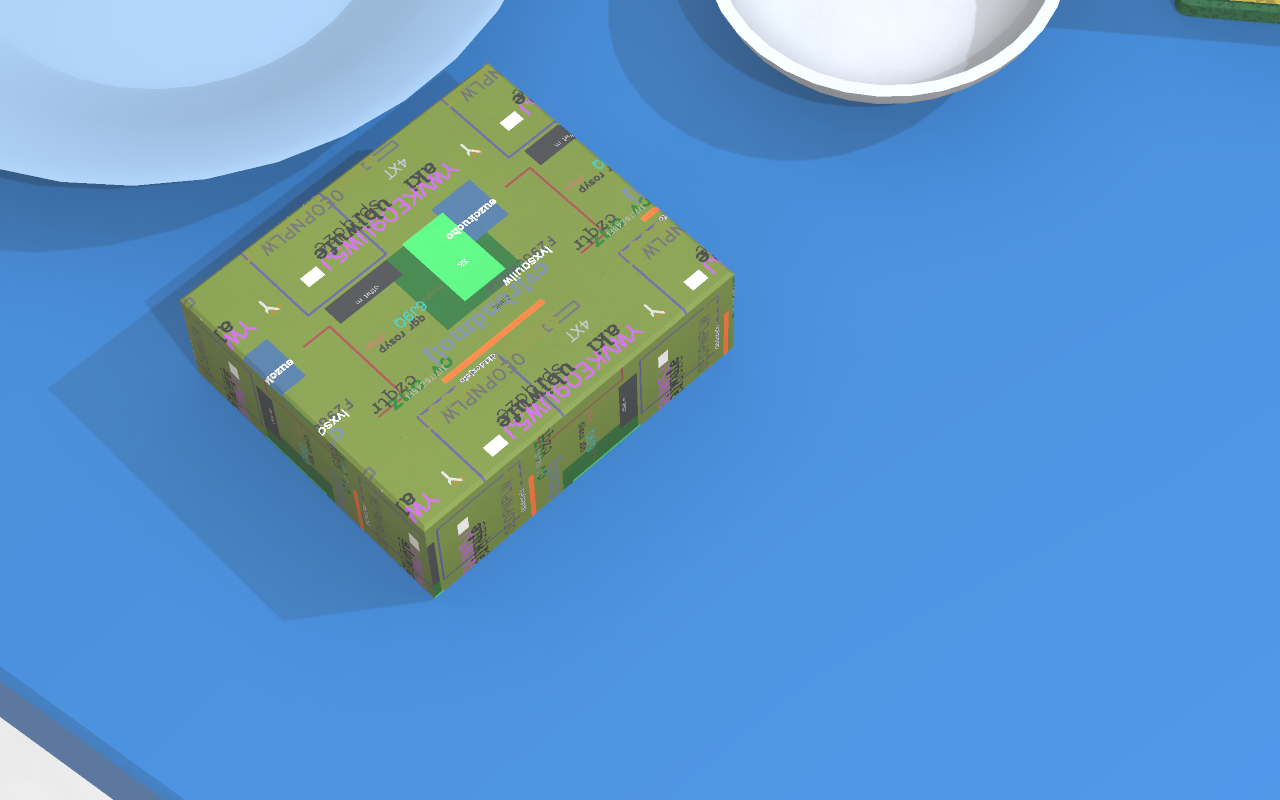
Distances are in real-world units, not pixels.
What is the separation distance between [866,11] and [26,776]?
2.366 ft

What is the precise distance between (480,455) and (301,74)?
0.119 meters

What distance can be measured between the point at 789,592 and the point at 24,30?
219 millimetres

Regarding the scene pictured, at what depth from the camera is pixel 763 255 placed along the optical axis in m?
0.681

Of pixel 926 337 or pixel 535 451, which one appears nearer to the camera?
pixel 535 451

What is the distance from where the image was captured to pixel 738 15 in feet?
2.254

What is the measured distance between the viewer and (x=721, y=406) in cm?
66.3

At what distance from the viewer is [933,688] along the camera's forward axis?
2.065 feet

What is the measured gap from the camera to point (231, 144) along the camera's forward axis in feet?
2.217

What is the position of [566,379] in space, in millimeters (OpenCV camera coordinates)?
(-15, -4, 631)

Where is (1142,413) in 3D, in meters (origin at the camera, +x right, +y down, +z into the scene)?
(0.105, 0.003, 0.660)

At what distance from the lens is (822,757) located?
622 millimetres

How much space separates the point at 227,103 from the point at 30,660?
0.134 meters

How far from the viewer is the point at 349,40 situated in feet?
2.302

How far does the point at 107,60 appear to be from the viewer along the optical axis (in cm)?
70.5

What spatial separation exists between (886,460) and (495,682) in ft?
0.309

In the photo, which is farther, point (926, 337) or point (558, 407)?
point (926, 337)

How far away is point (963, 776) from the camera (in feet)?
2.034

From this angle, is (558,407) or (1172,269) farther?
(1172,269)

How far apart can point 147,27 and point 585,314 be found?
0.455 ft

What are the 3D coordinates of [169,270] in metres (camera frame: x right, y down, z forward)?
(-0.101, -0.028, 0.682)
